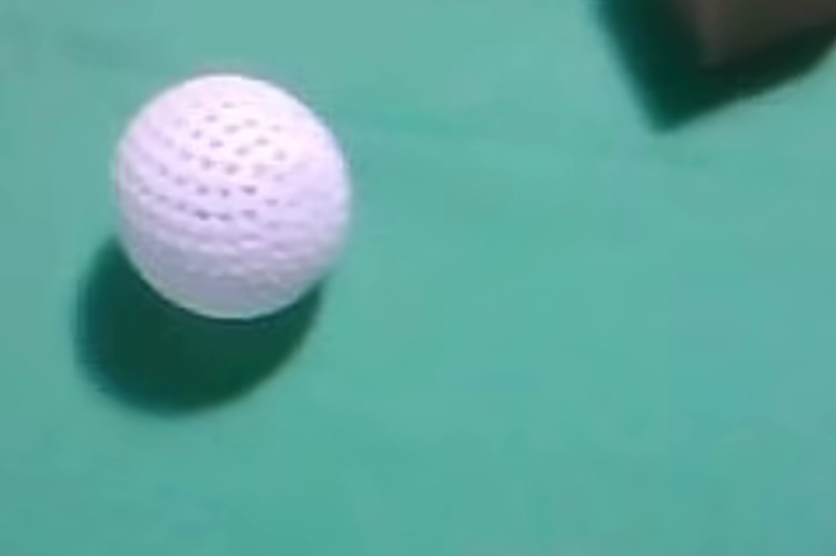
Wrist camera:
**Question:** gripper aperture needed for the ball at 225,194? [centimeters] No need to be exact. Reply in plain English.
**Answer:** Just about 4 centimeters.

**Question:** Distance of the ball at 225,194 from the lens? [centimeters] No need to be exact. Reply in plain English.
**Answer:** It's roughly 28 centimeters from the lens.

